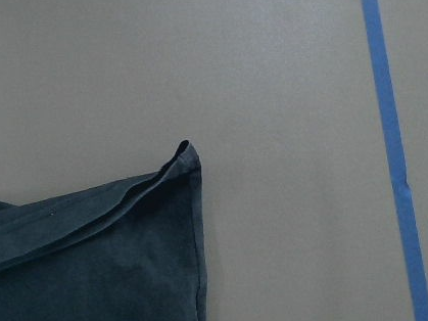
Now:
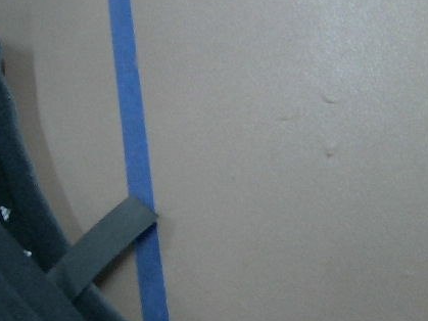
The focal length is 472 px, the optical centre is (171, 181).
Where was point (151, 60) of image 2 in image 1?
out of view
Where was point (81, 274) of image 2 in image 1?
out of view
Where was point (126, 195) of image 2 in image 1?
out of view
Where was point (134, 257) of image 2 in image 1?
out of view
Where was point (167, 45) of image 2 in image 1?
out of view
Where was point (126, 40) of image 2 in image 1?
out of view
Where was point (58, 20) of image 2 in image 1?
out of view
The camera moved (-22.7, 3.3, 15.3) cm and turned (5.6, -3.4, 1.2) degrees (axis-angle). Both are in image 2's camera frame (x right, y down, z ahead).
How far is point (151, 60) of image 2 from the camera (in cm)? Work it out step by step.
In image 1: out of view, so can't triangulate
Estimated depth ≈ 20.2 cm
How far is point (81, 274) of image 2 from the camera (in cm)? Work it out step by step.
In image 1: out of view, so can't triangulate
Estimated depth ≈ 17.9 cm
